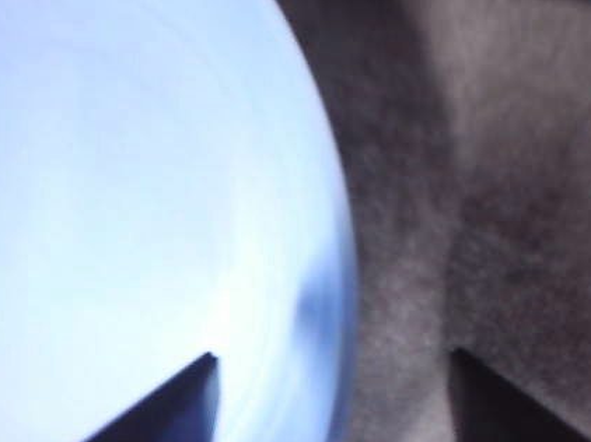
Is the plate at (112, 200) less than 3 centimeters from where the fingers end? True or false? false
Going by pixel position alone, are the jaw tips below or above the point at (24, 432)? above
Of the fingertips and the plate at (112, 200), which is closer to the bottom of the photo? the fingertips
